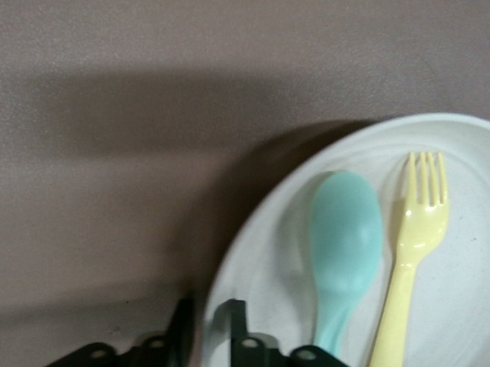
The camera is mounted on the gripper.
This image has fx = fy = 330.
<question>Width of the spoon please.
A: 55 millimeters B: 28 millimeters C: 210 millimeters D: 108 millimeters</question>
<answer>B</answer>
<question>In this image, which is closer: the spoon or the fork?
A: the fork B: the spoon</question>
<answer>B</answer>
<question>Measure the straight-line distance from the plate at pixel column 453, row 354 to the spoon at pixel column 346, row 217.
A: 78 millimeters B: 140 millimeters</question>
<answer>B</answer>
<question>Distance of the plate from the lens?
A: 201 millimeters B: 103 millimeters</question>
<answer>A</answer>
